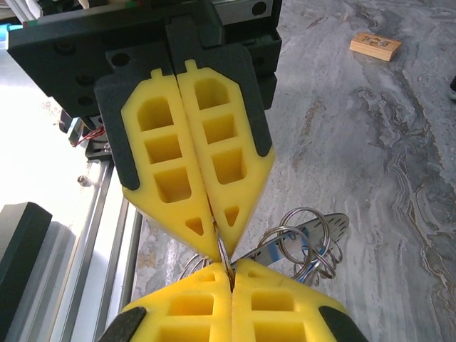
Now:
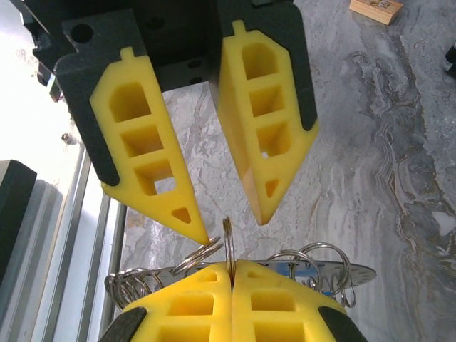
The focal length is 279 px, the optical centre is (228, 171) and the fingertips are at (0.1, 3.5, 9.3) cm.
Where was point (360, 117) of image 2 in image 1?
[370, 149]
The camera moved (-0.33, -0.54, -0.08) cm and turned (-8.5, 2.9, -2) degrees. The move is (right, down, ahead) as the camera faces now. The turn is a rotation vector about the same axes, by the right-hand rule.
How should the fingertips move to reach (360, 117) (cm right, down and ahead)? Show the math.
Same point in image 1: (370, 149)
Lens distortion: small
Without the rotation = (370, 149) rotated by (8.5, -2.9, 2) degrees = (357, 112)
Disparity in y = 112 − 117 = -5 px, too small to triangulate
Estimated depth ≈ 30.2 cm
Right of the camera = (x − centre x) × depth / focal length = (360 − 228) × 30.2 / 279 = 14.3 cm
Down from the camera = (y − centre y) × depth / focal length = (117 − 171) × 30.2 / 279 = -5.8 cm
From the fingertips = (right, down, depth) − fingertips = (14.3, -5.8, 30.2) − (0.1, 3.5, 9.3) = (14.2, -9.3, 20.9) cm
Would the fingertips close on that exact spot? no
